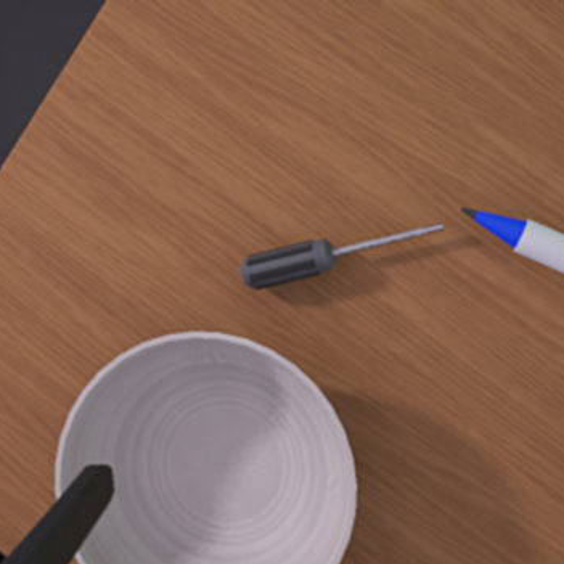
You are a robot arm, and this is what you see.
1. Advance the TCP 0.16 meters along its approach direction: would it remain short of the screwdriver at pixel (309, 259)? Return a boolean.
true
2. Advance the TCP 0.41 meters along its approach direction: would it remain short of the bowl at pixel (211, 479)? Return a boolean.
false
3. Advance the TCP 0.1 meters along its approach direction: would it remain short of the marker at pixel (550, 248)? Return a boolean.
true
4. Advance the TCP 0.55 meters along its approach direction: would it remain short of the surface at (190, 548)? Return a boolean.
false
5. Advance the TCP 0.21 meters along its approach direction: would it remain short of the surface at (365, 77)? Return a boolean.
true
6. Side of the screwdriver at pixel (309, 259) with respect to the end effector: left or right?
left
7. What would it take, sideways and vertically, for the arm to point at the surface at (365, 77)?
0.008 meters to the left, then 0.077 meters up
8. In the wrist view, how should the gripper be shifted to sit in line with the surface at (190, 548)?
0.109 meters to the left, then 0.188 meters down
